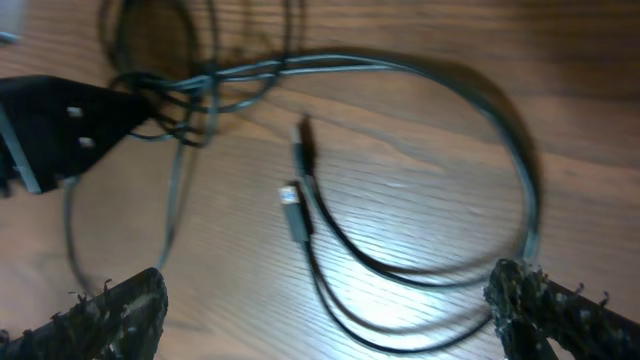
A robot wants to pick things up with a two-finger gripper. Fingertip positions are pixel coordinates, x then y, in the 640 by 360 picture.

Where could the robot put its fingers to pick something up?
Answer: [[276, 218], [318, 211]]

